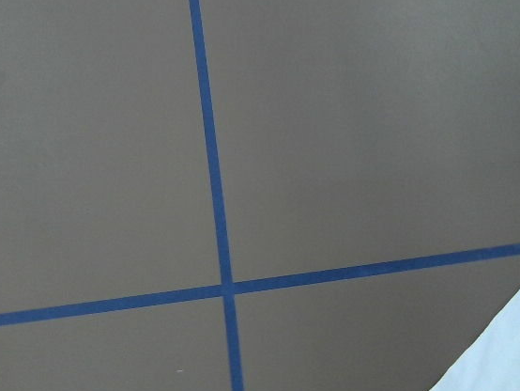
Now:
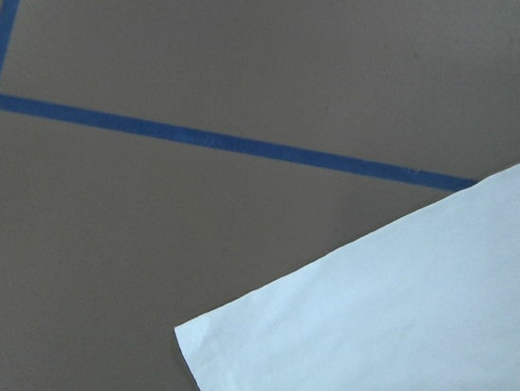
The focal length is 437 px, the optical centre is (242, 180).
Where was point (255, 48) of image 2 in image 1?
[399, 217]
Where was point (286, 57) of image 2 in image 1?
[420, 216]
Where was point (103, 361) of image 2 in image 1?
out of view
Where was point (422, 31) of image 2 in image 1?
[494, 170]
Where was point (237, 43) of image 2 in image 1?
[387, 218]
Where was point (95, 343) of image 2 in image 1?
out of view
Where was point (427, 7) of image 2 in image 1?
[490, 154]
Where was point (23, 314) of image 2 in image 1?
out of view
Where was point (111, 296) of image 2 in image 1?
out of view
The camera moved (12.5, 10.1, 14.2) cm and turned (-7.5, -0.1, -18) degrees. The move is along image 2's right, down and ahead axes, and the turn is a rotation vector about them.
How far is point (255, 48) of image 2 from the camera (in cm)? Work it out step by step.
Same point in image 1: (399, 217)
Lens distortion: small
With the camera's turn undone = (399, 217) rotated by (7.5, 0.1, 18) degrees = (388, 207)
Shift in y = 207 - 48 = 159 px
Pixels from centre = 207 - 180 = 27 px
Depth = (focal length * move down - pixels from centre * move ahead) / shift = (437 * 10.1 - 27 * 14.2) / 159 = (4413.7 - 383.4) / 159 = 4030.3 / 159 = 25.3 cm
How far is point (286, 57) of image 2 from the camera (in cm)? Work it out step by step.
Same point in image 1: (420, 216)
Lens distortion: small
With the camera's turn undone = (420, 216) rotated by (7.5, 0.1, 18) degrees = (408, 213)
Shift in y = 213 - 57 = 156 px
Pixels from centre = 213 - 180 = 33 px
Depth = (focal length * move down - pixels from centre * move ahead) / shift = (437 * 10.1 - 33 * 14.2) / 156 = (4413.7 - 468.6) / 156 = 3945.1 / 156 = 25.3 cm
